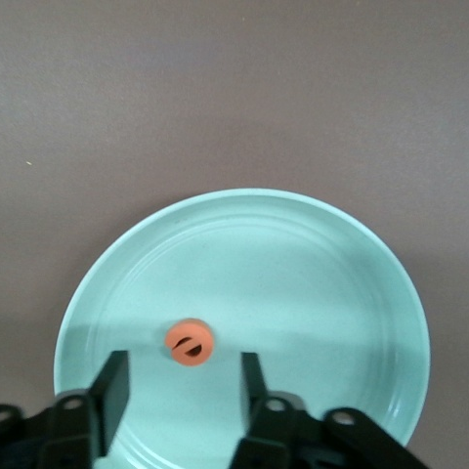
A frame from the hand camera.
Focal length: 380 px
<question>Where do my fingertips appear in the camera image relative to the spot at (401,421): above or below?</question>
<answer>Above.</answer>
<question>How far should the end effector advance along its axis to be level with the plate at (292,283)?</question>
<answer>Approx. 51 mm.</answer>
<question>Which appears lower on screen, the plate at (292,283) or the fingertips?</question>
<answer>The fingertips.</answer>
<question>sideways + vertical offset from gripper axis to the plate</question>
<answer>57 mm right, 27 mm up.</answer>
